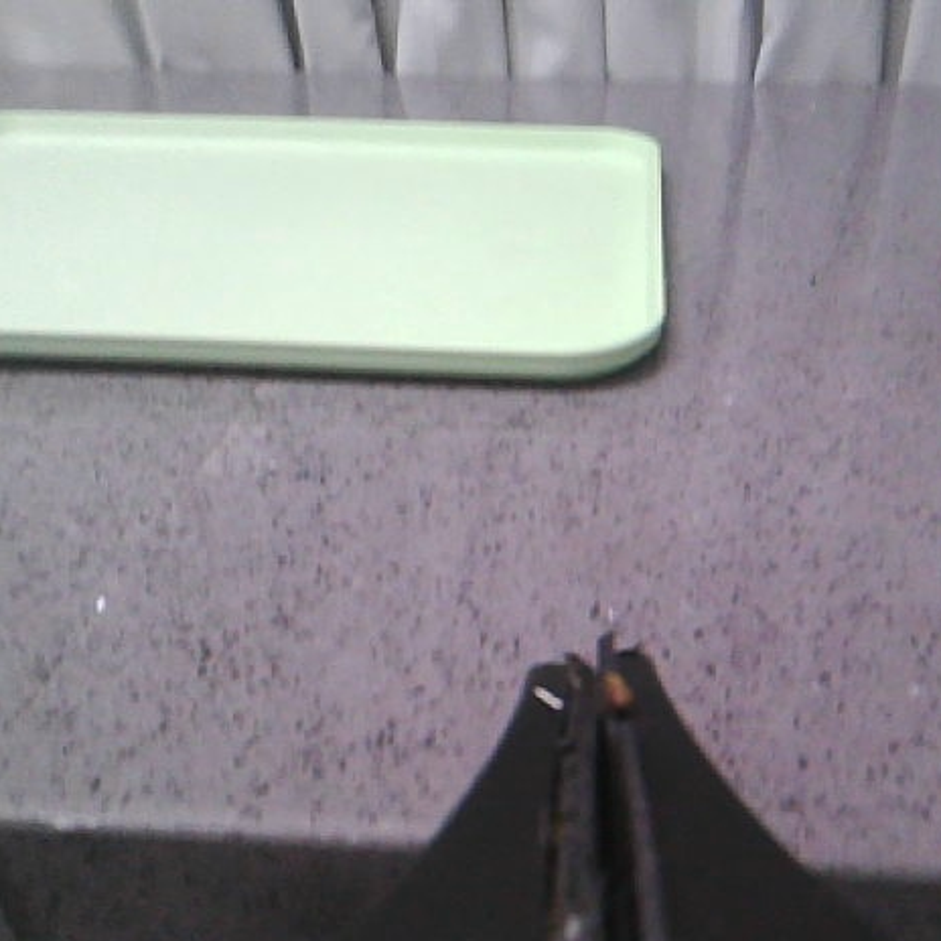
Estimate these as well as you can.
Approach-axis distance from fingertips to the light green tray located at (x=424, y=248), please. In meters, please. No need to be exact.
0.32 m.
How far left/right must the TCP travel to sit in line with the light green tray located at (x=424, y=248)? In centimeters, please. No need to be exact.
7 cm to the left.
